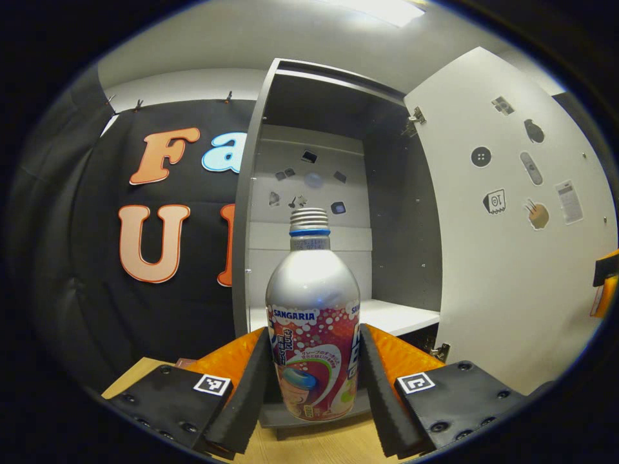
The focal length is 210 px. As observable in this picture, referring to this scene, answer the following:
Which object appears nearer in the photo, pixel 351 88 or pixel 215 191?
pixel 351 88

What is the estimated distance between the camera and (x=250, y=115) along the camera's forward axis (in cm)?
74.9

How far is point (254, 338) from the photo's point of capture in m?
0.115

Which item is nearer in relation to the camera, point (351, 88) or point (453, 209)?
point (453, 209)

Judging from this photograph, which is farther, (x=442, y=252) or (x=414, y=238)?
(x=414, y=238)

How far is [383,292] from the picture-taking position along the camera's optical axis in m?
0.509

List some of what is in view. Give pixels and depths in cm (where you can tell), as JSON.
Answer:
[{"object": "cabinet", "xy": [349, 189], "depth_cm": 61.2}, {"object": "wooden desk", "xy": [314, 444]}, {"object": "soda bottle", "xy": [313, 335], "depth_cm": 9.3}]

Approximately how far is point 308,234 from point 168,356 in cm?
81.5

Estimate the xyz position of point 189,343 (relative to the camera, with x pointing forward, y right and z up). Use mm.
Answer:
(519, -410, -427)

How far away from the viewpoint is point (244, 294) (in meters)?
0.212

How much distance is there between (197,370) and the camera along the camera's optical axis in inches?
2.74

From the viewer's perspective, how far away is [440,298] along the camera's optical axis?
312 mm

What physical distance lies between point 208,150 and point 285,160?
0.348m

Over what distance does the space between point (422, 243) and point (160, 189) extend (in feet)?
2.707

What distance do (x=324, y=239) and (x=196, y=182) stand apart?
68.5 cm

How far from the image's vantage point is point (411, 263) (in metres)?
0.412

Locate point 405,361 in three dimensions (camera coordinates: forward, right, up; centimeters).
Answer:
(7.7, 4.8, -7.4)

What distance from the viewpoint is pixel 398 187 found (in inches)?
18.68
